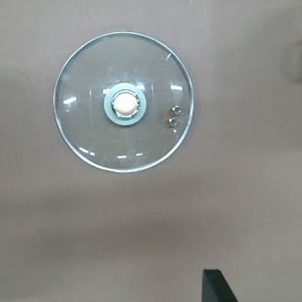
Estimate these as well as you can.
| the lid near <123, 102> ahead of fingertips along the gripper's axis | 0.417m. |
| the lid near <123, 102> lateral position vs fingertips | 0.013m right. |
